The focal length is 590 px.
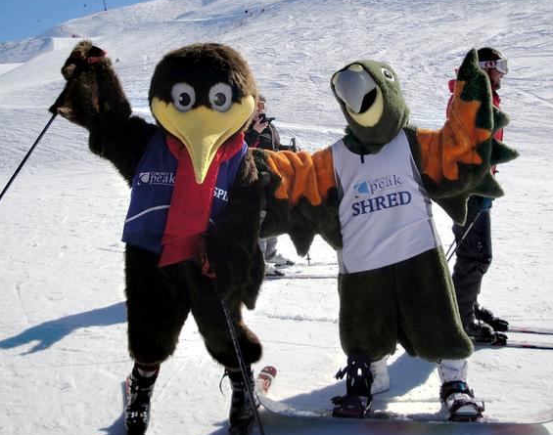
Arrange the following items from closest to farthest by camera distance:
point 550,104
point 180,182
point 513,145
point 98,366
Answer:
point 180,182
point 98,366
point 513,145
point 550,104

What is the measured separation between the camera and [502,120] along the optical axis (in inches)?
102

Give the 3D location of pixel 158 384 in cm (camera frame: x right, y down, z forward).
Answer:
(-65, 91, 325)

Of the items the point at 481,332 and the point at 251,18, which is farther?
the point at 251,18

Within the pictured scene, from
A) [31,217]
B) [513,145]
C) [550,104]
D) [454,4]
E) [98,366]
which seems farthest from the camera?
[454,4]

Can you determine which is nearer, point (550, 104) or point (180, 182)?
point (180, 182)

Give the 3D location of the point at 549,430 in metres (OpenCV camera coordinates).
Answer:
(1.21, 0.94, 2.63)

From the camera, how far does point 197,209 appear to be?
8.19ft

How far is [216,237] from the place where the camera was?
8.16 ft

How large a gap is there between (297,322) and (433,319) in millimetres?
1588

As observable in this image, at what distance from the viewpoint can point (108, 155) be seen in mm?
2648

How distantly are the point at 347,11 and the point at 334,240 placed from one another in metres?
28.7

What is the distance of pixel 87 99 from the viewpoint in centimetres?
264

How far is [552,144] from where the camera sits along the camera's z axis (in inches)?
438

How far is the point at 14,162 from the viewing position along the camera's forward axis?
10.7 meters

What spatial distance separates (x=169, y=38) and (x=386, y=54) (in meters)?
15.0

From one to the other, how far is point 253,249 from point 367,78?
885 millimetres

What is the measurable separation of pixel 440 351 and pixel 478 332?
105 cm

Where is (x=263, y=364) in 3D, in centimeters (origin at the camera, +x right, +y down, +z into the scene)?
(-7, 86, 349)

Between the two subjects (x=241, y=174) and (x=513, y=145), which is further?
(x=513, y=145)

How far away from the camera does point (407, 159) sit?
8.69 feet

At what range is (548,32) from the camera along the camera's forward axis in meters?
20.2

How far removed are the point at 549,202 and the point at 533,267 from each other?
2.48 metres
